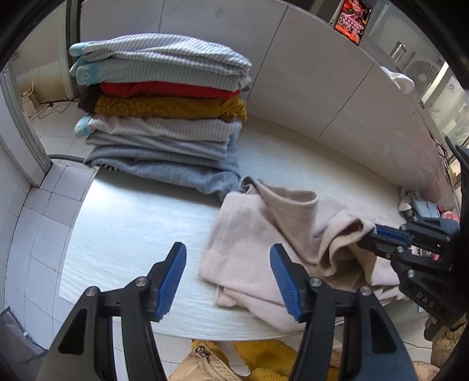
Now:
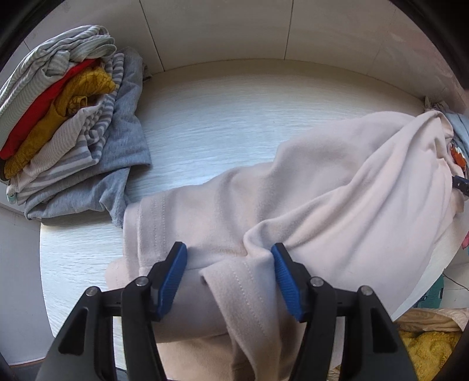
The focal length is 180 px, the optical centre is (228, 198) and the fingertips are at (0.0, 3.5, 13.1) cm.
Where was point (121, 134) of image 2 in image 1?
[232, 150]
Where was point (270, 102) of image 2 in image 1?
[306, 168]
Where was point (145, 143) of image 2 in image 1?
[241, 164]
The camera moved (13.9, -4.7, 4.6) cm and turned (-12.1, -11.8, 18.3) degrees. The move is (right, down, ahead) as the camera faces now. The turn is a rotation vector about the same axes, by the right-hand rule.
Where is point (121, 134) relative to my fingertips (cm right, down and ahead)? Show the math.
Match in image 1: (232, 150)
Lens distortion: too large to triangulate
Depth ≈ 16.3 cm
Right of the camera ≈ -11.8 cm
Down from the camera ≈ -7.0 cm
From the fingertips = (right, down, depth) - fingertips = (-11.8, -7.0, 16.3) - (0.0, 3.5, 13.1) = (-11.8, -10.5, 3.2) cm
If I closed now, would that point be between the fingertips? no
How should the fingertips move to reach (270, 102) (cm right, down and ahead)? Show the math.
Match in image 1: (306, 168)
Lens distortion: too large to triangulate
Depth ≈ 20.8 cm
Right of the camera ≈ 5.5 cm
Down from the camera ≈ -12.8 cm
From the fingertips = (right, down, depth) - fingertips = (5.5, -12.8, 20.8) - (0.0, 3.5, 13.1) = (5.5, -16.3, 7.7) cm
If I closed now, would that point be between the fingertips? no
